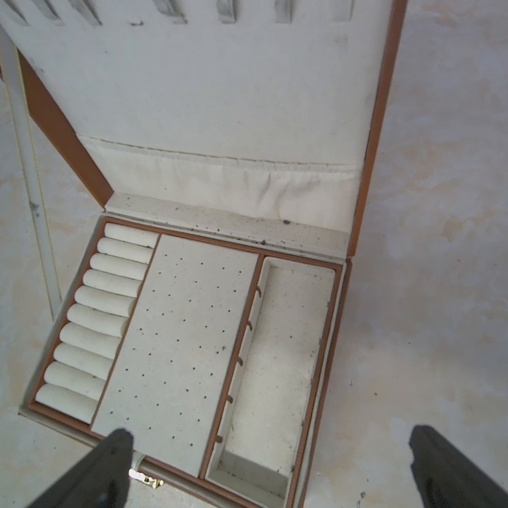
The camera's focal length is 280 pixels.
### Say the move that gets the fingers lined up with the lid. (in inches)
1.3 to the left / 3.8 up

